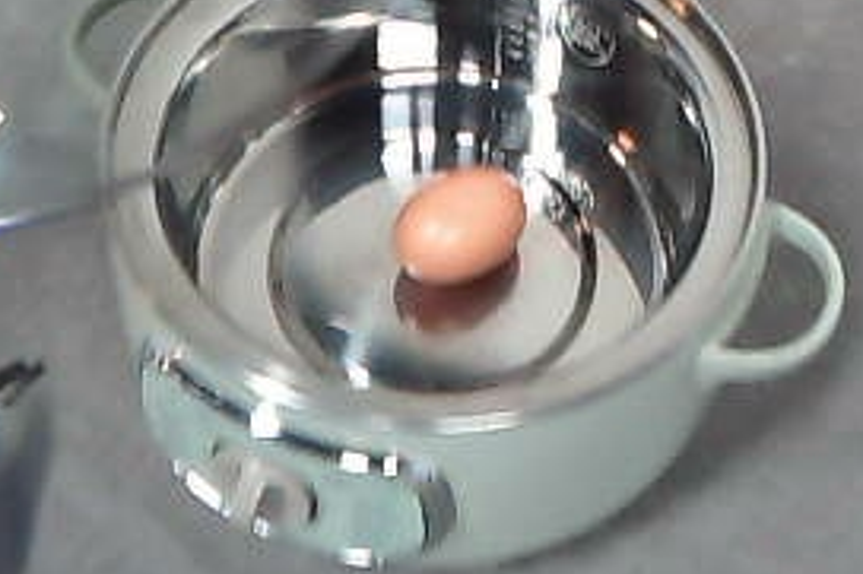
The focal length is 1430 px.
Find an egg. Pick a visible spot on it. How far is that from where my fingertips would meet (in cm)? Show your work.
Where the fingertips would meet: pixel (497, 398), depth ≈ 13.4 cm
Egg: pixel (461, 223), depth ≈ 54.7 cm
Ahead = object depth - fingertip depth = 54.7 - 13.4 = 41.3 cm
Right of the fingertips ≈ -1.4 cm
Down from the fingertips ≈ 1.3 cm
Distance = √(ahead² + right² + down²) = √(41.3² + (-1.4)² + 1.3²) = 41.3 cm
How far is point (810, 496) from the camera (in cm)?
57.7
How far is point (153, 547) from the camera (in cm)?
55.1
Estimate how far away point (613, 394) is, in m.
0.457
